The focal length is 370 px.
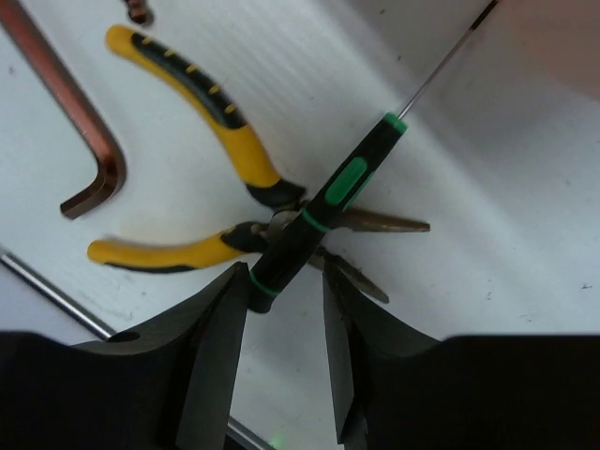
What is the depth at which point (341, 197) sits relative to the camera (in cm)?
14.1

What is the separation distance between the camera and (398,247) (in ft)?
0.549

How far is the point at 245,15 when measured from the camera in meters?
0.138

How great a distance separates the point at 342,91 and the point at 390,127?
2.5 centimetres

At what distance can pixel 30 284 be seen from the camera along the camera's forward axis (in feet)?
0.724

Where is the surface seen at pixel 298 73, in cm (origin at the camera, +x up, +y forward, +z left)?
(6.1, 14.3, 0.1)

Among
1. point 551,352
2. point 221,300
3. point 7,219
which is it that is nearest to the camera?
point 551,352

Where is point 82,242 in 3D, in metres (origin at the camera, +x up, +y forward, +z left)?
(-0.006, 0.200, 0.120)

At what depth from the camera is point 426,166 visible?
0.491 ft

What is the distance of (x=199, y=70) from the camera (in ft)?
0.465

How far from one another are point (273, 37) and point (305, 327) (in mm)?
140

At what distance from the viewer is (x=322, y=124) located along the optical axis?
0.150 m

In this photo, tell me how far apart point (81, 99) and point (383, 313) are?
157 mm

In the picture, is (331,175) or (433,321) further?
(433,321)

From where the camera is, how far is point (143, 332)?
0.260 feet

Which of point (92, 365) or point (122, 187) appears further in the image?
point (122, 187)

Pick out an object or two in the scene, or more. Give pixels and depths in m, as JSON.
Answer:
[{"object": "hex key", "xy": [101, 147], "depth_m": 0.166}, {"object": "black-and-green screwdriver", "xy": [328, 202], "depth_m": 0.142}]

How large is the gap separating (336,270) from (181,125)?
0.093m
